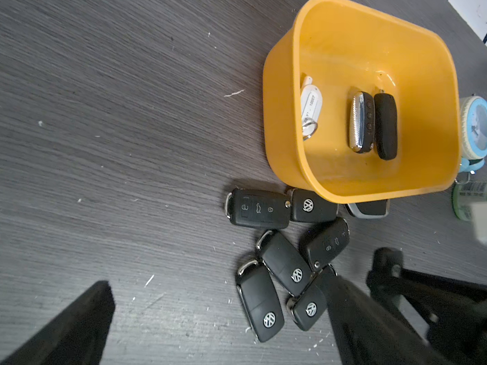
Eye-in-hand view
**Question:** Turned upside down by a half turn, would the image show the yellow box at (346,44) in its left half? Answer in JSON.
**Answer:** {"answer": "yes"}

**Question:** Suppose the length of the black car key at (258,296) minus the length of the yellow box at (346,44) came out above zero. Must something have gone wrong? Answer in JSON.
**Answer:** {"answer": "yes"}

